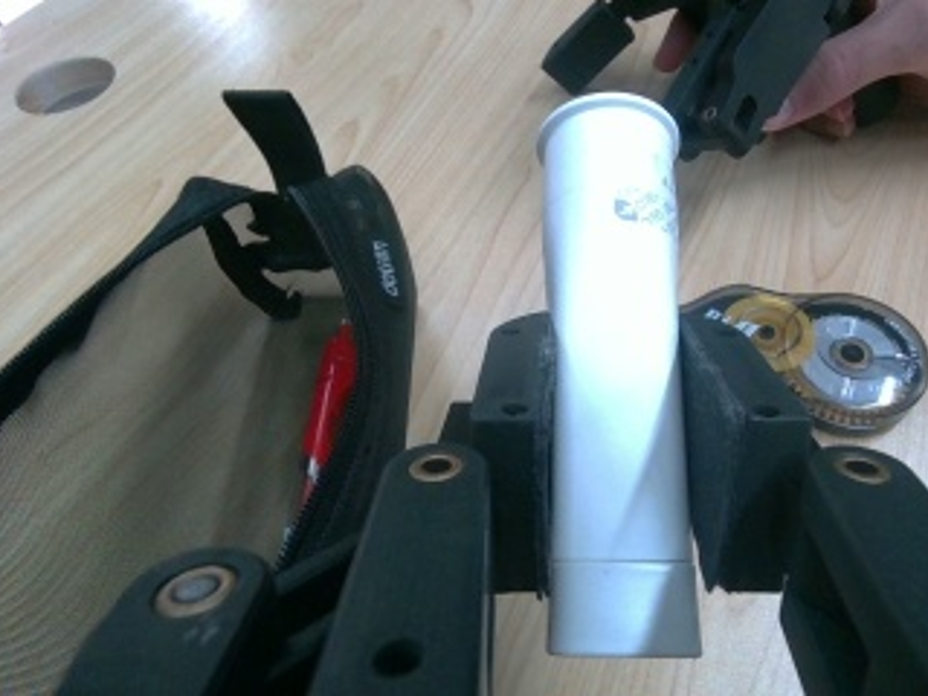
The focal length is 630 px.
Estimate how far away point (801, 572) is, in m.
0.075
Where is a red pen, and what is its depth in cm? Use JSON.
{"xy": [323, 404], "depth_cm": 20.4}
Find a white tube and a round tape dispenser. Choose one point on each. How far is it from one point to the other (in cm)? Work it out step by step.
White tube: pixel (613, 361), depth ≈ 9.4 cm
Round tape dispenser: pixel (825, 355), depth ≈ 20.4 cm
Offset across the image ≈ 7.9 cm
Depth offset = 20.4 - 9.4 = 11.0 cm
Total distance = sqrt(offset across the image^2 + depth offset^2) = sqrt(7.9^2 + 11.0^2) = 13.5 cm
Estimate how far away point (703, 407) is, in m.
0.088
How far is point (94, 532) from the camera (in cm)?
19.6
